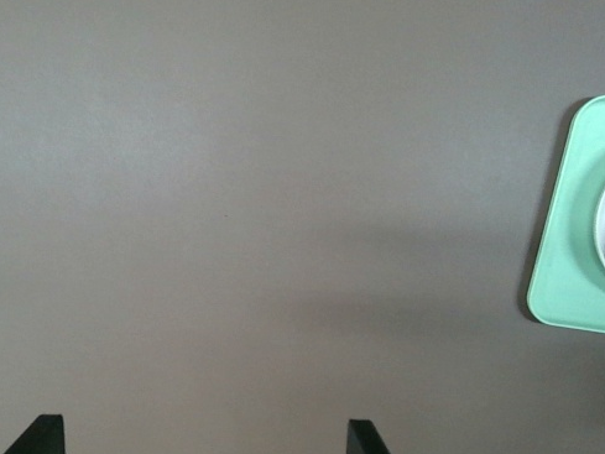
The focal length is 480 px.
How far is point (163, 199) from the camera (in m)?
0.571
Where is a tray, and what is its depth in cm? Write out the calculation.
Location: (572, 293)
Edge pixels: (577, 113), (577, 328)
Size in pixels = 328 - 113 = 215 px
True size ≈ 25.2 cm
Distance = focal length × true size / size in pixels = 480 × 25.2 / 215 = 56.3 cm
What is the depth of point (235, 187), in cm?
56.6
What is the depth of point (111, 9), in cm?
53.8
